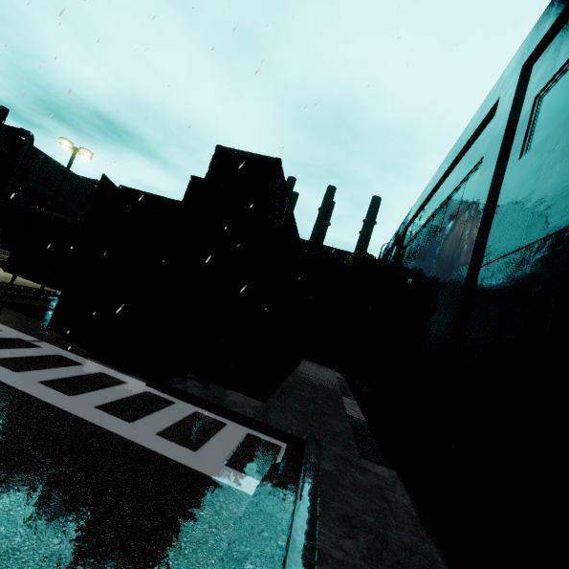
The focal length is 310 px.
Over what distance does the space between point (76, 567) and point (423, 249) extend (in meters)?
13.1

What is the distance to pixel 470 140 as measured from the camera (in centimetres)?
1013

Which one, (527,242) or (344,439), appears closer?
(527,242)

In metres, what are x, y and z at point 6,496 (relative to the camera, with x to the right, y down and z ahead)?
(-3.01, 2.30, 3.18)

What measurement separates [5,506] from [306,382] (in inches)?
533

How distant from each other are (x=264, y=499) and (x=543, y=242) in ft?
19.1

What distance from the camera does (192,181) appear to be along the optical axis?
49.1 ft

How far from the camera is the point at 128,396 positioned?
693 cm

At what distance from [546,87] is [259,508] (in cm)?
948

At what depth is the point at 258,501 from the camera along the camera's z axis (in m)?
4.57

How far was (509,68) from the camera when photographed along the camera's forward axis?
8.33 metres

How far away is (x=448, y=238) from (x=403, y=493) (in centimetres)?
721

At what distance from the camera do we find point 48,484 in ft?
11.6

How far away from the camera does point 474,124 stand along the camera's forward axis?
994cm

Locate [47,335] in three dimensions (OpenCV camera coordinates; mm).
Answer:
(-7642, 1644, 9595)

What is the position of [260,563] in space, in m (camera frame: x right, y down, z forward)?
(-0.27, 3.09, 3.32)

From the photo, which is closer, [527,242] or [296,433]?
[527,242]

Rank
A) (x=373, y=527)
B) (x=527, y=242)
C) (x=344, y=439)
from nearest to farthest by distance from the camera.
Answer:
(x=373, y=527), (x=527, y=242), (x=344, y=439)

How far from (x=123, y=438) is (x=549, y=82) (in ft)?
34.6

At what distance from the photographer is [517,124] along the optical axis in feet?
23.5

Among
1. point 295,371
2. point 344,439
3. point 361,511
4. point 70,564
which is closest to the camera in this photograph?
point 70,564

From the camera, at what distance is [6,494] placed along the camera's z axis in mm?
3204

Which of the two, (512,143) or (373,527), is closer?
(373,527)
